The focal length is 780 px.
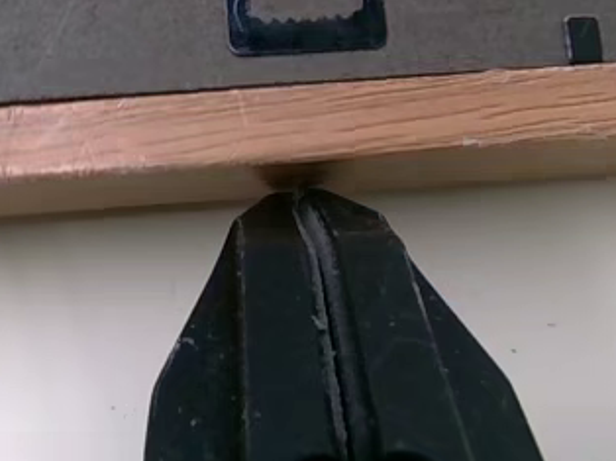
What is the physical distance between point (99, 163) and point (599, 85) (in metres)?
0.059

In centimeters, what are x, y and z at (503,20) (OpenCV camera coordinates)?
(2.4, -2.6, 9.6)

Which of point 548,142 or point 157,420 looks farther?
point 548,142

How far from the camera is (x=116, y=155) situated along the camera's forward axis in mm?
85

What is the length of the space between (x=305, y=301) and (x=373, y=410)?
0.042 ft

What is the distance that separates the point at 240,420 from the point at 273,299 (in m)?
0.013

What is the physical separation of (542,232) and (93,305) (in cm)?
6.5

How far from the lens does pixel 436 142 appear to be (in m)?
0.091

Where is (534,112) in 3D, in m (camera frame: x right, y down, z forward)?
(0.026, -0.014, 0.092)

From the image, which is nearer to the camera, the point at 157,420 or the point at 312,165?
the point at 157,420

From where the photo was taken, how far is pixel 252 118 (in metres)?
0.088

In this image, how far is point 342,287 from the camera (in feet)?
0.236

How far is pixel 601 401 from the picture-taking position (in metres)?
0.111

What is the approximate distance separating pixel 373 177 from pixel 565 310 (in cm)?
3.6

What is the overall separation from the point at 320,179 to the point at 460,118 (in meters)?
0.018

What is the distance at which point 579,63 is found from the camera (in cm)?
9.5

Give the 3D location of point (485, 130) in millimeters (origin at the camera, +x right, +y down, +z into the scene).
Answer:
(20, -12, 92)

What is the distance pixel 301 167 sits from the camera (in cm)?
9.1

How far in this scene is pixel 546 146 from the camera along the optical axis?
0.094 m

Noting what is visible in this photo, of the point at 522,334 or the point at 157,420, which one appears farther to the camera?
the point at 522,334

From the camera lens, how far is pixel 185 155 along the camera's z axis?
8.6 cm
